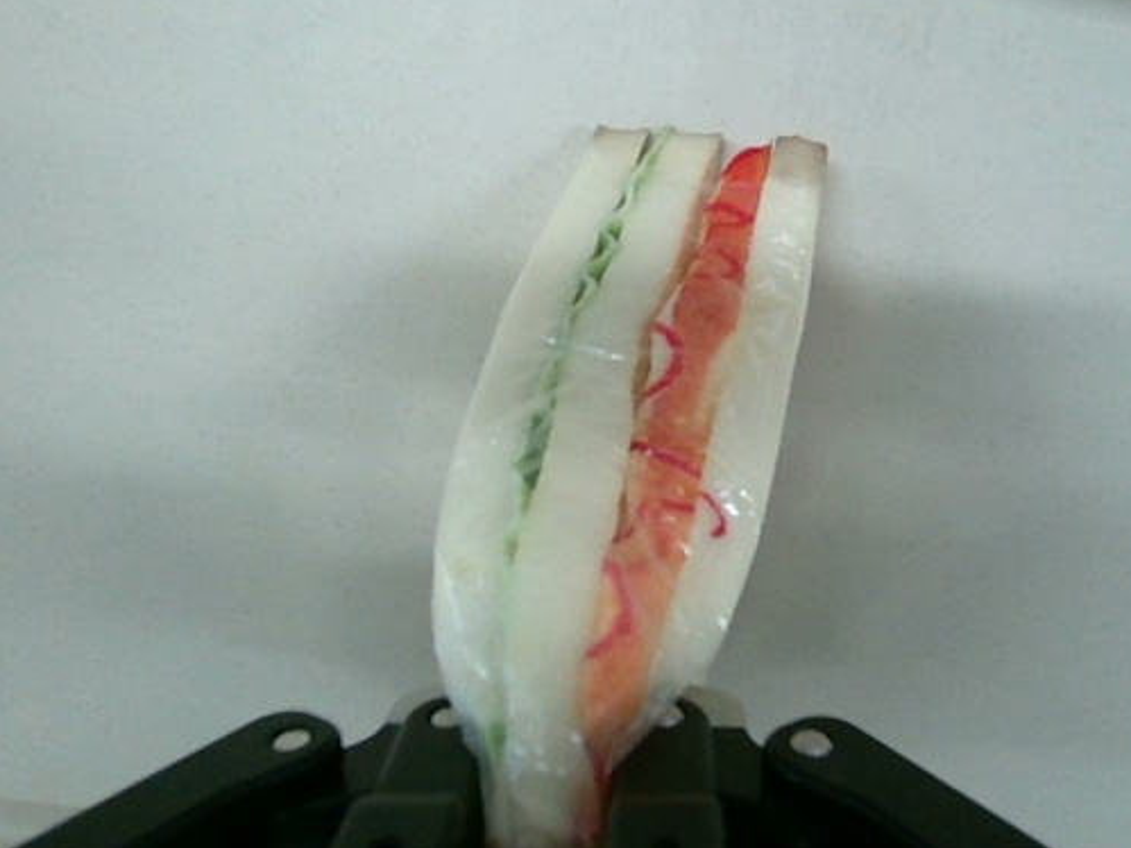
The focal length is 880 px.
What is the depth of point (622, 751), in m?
0.108
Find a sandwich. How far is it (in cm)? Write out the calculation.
Location: (613, 468)
Edges: (453, 461), (757, 540)
Size in pixels = √((757 − 453)² + (540 − 461)²) = 314 px
True size ≈ 4.4 cm
Distance = focal length × true size ÷ size in pixels = 880 × 4.4 ÷ 314 = 12.3 cm
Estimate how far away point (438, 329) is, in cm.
20.0
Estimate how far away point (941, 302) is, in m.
0.198
